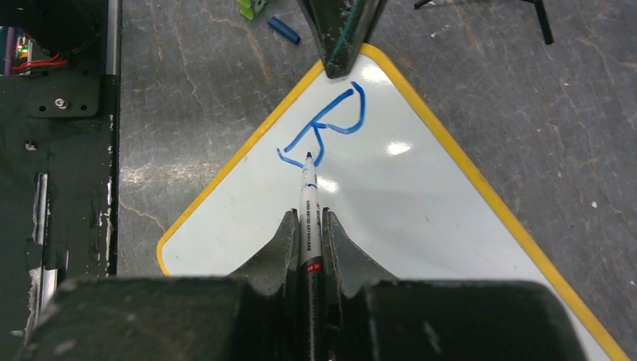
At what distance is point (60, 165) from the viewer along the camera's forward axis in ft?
1.100

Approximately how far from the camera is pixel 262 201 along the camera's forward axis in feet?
0.760

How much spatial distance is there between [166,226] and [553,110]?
48.6 cm

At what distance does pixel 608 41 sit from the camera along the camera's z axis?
17.25 inches

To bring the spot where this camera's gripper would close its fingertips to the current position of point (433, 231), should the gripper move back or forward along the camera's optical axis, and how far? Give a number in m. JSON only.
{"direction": "forward", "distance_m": 0.031}

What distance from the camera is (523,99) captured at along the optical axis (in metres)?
0.409

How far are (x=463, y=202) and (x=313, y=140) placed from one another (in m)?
0.092

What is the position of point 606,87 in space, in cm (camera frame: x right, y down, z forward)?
(38.2, -12.4, 42.5)

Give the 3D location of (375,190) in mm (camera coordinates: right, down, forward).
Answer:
(35, 5, 190)

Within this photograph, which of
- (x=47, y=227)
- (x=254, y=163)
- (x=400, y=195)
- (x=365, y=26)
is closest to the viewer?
(x=365, y=26)

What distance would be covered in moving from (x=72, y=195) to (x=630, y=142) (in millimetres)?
664

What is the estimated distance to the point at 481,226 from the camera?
169mm

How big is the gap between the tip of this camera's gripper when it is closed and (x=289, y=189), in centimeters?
7.2

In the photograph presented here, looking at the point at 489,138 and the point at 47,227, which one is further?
the point at 489,138

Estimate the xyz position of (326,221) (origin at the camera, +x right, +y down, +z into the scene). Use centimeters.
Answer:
(0.4, 1.5, 12.1)

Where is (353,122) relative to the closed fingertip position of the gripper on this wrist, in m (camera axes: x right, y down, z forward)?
(0.023, -0.051, 0.037)

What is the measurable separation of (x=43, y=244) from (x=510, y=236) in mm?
405

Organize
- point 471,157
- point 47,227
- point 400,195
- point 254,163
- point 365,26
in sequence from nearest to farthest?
point 365,26 < point 400,195 < point 254,163 < point 47,227 < point 471,157

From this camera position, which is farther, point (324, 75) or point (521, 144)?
point (521, 144)

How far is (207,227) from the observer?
265mm

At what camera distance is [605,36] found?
43.9 centimetres

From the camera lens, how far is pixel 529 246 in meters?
0.160

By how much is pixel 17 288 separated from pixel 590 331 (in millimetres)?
450

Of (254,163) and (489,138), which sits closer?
(254,163)

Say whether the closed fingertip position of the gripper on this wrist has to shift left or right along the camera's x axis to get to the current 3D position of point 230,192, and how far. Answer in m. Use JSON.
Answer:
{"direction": "left", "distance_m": 0.063}

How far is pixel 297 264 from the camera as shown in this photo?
0.084m

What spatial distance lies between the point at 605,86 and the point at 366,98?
0.439 m
